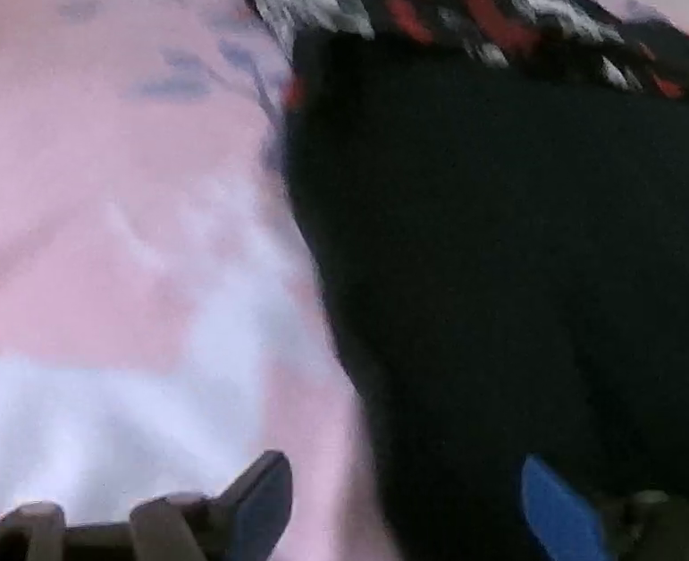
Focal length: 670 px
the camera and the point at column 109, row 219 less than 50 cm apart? Yes.
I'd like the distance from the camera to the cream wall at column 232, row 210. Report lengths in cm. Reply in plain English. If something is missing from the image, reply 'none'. none
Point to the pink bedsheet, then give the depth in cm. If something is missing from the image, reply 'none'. column 25, row 162, 25.9 cm
